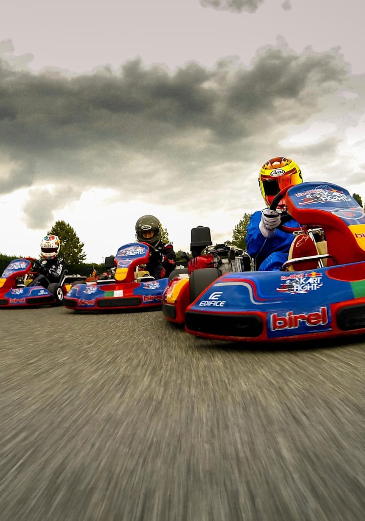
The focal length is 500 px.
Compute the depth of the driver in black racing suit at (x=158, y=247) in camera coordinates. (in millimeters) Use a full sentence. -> The estimated depth of the driver in black racing suit at (x=158, y=247) from the camera is 4667 mm.
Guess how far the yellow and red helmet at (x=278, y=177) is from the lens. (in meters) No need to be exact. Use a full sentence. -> The distance from the camera to the yellow and red helmet at (x=278, y=177) is 2.83 m.
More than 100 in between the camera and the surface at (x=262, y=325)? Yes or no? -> no
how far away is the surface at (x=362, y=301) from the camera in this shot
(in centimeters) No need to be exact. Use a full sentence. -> The surface at (x=362, y=301) has a depth from the camera of 183 cm.
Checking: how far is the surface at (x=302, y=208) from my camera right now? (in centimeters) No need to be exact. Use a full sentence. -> The range from the camera to the surface at (x=302, y=208) is 204 cm.
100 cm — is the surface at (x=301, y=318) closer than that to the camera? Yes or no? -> no
